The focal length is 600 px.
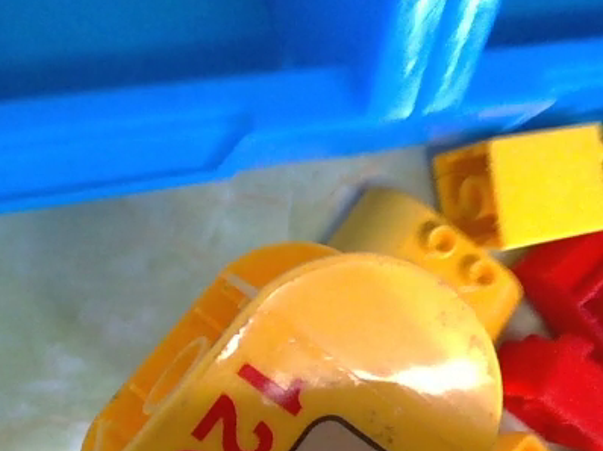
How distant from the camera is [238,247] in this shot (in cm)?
18.4

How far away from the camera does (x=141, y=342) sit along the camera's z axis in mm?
171

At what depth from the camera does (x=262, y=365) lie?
2.76 inches

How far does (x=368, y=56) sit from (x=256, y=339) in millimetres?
83

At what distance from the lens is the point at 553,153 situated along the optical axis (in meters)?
0.18

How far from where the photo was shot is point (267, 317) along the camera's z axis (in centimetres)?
7.1

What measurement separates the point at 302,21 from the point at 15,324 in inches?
4.60

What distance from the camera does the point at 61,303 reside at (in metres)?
0.17

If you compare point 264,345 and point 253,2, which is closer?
point 264,345

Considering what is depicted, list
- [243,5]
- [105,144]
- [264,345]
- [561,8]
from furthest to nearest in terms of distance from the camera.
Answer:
[561,8] → [243,5] → [105,144] → [264,345]

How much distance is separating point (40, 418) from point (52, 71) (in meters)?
0.10

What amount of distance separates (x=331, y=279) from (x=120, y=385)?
0.383ft

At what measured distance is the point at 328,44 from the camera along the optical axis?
15.4cm

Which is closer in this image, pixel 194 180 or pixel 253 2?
pixel 194 180

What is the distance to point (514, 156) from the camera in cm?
18.0

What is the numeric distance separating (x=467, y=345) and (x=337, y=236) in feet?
0.38

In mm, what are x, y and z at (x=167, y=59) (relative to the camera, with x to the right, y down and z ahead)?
(-42, -52, 186)

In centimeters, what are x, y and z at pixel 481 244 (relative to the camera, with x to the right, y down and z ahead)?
(5.4, 0.6, 18.5)

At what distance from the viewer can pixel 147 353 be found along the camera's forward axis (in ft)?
0.56

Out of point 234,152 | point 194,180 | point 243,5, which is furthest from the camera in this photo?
point 243,5

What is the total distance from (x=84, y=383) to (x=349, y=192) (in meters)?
0.10

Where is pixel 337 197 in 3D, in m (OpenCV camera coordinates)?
(0.011, -0.009, 0.196)

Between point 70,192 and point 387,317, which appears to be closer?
point 387,317
